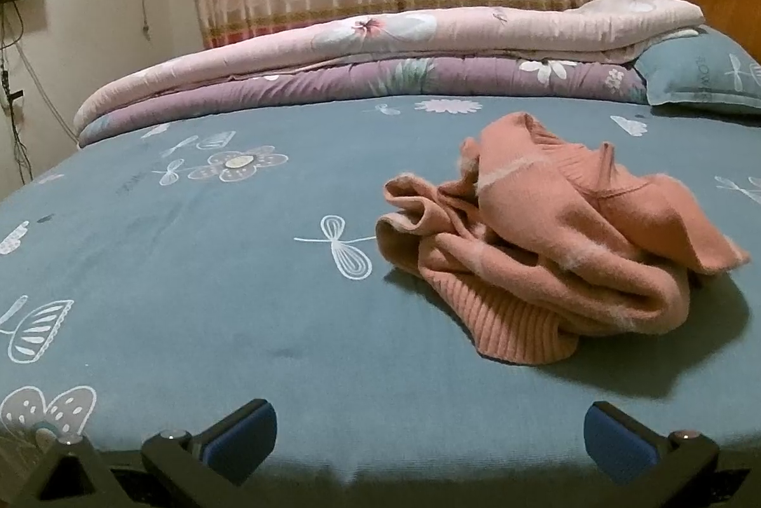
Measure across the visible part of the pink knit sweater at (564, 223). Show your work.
True size ≈ 16.8 cm
Endpoints: (462, 320), (624, 168)
Size in the image = √((624 - 462)² + (320 - 168)²) = 222 px
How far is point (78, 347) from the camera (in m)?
0.355
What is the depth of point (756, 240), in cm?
47.2
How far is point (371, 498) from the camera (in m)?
0.257
